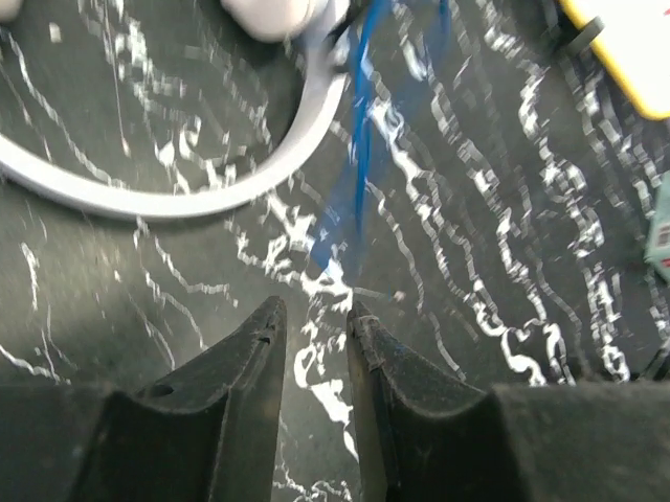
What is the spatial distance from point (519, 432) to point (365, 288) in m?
0.248

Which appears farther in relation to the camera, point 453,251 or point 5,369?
point 453,251

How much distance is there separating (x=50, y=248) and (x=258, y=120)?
12.6 centimetres

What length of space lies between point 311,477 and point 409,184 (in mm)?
192

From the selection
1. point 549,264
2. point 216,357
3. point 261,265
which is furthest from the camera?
point 549,264

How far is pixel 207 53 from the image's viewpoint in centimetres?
24.8

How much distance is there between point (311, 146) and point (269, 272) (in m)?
0.071

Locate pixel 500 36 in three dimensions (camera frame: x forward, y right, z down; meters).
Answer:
(0.388, 0.141, -0.183)

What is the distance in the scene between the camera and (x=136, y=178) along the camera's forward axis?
219 mm

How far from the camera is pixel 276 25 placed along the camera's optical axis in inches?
9.37

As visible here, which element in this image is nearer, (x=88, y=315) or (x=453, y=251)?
(x=88, y=315)

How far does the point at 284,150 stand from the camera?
0.788ft

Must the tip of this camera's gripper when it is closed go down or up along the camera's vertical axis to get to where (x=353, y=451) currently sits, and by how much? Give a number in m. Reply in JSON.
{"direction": "down", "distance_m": 0.096}

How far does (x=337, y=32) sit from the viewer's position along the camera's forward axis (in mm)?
247

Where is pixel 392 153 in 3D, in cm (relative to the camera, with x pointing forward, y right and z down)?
(30.7, 3.8, -6.6)

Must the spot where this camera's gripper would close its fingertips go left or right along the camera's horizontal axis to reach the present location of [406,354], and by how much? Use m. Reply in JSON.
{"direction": "right", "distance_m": 0.022}

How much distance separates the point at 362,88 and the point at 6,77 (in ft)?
0.649

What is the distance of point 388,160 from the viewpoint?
0.304 metres

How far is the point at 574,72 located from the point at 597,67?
4.4cm

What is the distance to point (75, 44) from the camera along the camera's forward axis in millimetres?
213

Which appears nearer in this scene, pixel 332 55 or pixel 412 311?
pixel 332 55

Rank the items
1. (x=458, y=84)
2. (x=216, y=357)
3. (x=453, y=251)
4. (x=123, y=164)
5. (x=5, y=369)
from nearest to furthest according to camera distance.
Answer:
(x=216, y=357) < (x=5, y=369) < (x=123, y=164) < (x=453, y=251) < (x=458, y=84)

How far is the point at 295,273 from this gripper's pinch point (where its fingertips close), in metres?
0.109

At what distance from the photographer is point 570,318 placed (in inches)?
15.06

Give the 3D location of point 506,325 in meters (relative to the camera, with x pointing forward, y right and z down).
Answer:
(0.340, 0.128, 0.056)

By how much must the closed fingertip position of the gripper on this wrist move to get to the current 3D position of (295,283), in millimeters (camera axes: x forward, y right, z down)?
(107, -15, -1)

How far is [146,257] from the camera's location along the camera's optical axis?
21.6 cm
